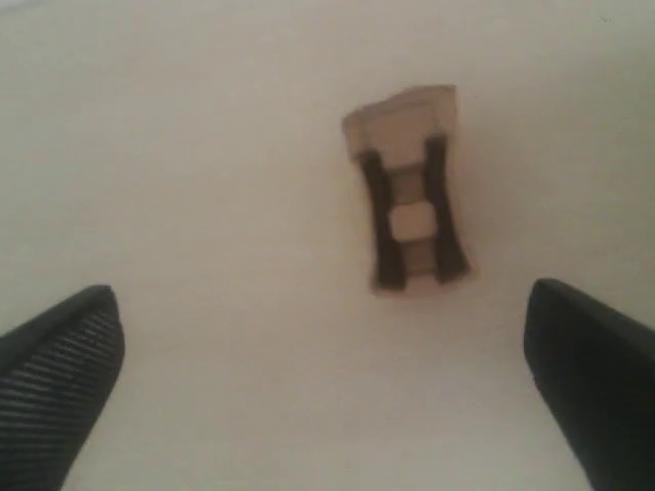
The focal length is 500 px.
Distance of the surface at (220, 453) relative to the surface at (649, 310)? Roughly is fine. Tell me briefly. roughly 296 mm
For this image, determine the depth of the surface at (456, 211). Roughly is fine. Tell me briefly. The surface at (456, 211) sits about 344 mm away.
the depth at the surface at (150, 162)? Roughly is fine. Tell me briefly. Approximately 401 mm.
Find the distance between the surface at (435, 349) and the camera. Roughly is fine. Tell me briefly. 335 mm, roughly.
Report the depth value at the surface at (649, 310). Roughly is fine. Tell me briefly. Estimated at 311 mm.
